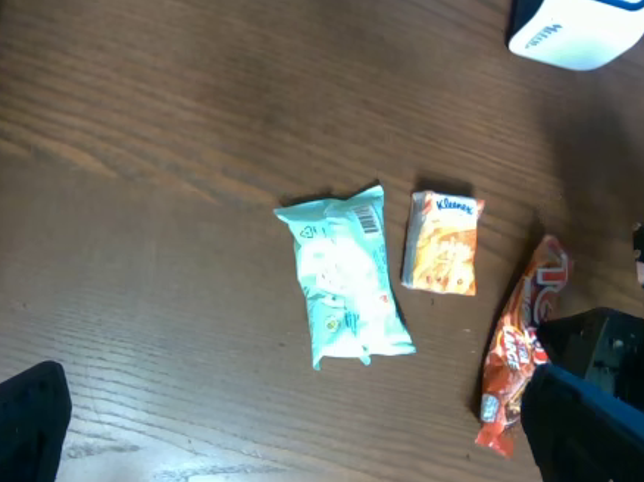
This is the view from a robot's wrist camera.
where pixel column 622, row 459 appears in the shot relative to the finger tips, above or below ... below
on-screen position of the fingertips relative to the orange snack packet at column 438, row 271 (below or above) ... below
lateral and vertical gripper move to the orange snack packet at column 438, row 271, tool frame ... 106 millimetres to the right, then 113 millimetres down
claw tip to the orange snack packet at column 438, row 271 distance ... 274 millimetres
